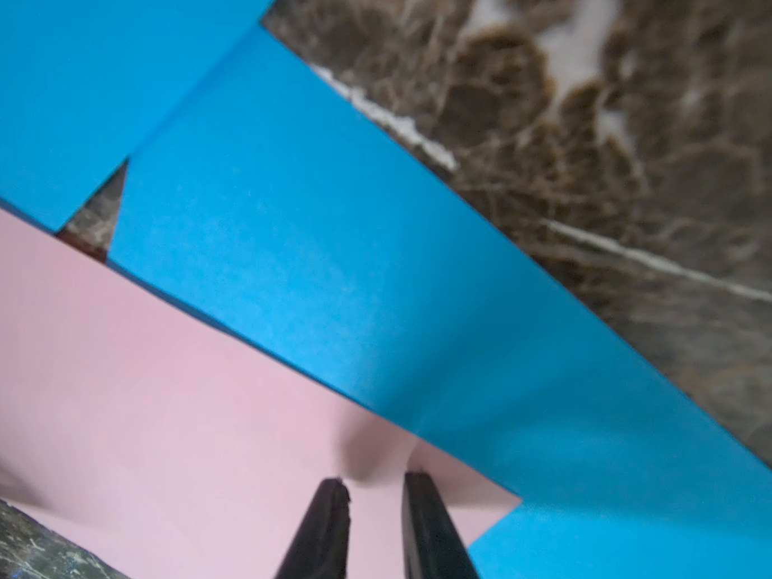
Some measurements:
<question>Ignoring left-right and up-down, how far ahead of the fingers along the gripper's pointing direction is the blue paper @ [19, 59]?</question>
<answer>0.013 m</answer>
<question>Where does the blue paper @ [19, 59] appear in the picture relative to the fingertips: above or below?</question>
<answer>above</answer>
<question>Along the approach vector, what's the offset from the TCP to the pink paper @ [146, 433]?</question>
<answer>0.017 m</answer>
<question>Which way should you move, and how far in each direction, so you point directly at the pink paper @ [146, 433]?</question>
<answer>0.067 m to the left, 0.001 m up</answer>
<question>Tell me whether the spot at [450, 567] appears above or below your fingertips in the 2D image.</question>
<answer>below</answer>
